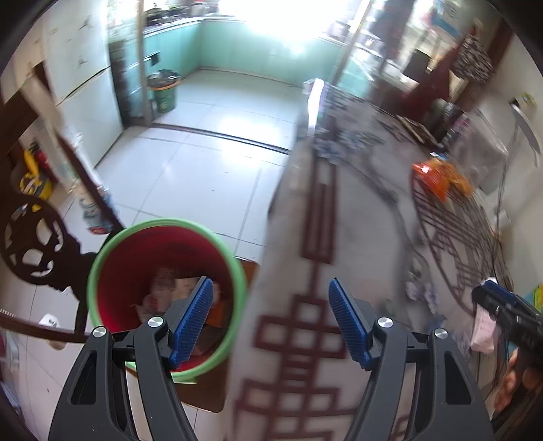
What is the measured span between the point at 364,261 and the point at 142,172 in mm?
1325

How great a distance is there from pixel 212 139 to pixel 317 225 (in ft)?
4.38

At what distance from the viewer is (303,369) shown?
17.4 cm

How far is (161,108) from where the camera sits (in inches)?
54.15

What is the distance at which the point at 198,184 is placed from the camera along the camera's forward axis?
44.77 inches

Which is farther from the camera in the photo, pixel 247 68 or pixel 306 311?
pixel 247 68

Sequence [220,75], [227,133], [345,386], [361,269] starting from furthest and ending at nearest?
[220,75]
[227,133]
[361,269]
[345,386]

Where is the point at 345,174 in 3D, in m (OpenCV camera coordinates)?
(0.121, -0.088, 0.320)

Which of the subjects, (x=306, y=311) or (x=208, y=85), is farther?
(x=208, y=85)

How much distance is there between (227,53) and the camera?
70.97 inches

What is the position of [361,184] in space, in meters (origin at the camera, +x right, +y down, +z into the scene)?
(0.149, -0.073, 0.319)

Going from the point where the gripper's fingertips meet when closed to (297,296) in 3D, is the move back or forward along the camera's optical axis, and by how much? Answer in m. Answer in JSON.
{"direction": "forward", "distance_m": 0.080}

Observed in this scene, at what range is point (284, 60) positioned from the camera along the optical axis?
5.991 feet

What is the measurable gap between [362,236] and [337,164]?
136 millimetres

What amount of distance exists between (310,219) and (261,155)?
1.20 metres

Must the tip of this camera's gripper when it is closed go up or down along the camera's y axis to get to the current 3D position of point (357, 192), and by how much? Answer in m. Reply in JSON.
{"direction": "up", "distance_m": 0.092}

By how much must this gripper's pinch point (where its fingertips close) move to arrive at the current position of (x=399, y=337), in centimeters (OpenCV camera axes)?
(4.9, 0.7, -7.0)

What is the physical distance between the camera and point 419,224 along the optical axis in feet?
1.03

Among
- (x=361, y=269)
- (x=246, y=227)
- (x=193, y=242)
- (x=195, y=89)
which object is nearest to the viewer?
(x=361, y=269)

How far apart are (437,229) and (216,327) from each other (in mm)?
489

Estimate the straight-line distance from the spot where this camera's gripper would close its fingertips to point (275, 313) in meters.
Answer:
0.09

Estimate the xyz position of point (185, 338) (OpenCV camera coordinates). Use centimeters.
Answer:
(-3.6, 4.6, 7.3)

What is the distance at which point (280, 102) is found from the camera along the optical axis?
1792mm

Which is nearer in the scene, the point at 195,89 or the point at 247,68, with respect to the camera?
the point at 195,89

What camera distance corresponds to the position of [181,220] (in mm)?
302

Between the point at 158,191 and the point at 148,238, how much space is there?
90.7 cm

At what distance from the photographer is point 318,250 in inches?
9.54
